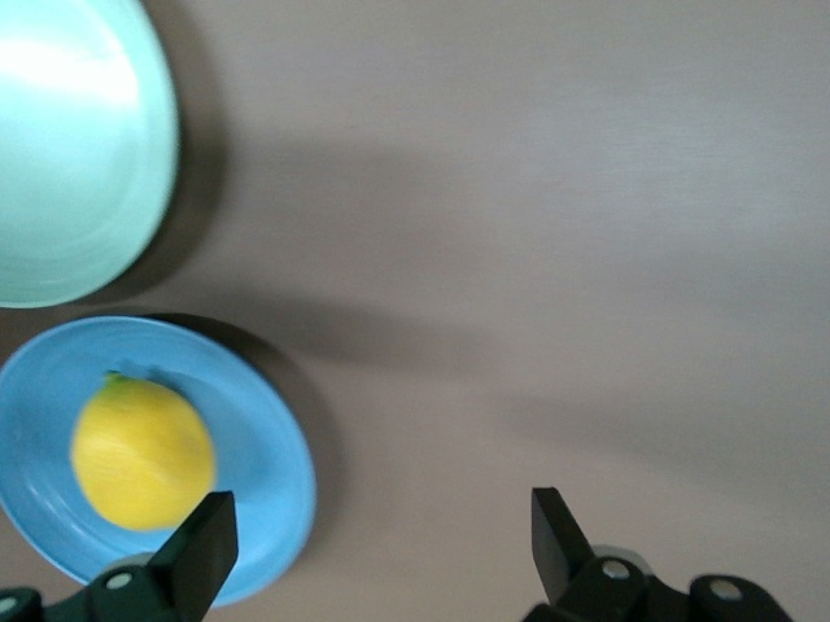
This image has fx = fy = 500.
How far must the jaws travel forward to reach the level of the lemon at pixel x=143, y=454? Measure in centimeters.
9.6
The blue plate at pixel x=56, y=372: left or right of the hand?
left
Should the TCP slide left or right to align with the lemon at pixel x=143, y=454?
left
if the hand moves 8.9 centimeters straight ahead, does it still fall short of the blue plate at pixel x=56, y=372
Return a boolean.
true
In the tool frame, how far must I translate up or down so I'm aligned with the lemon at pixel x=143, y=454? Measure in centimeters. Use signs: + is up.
-2.5
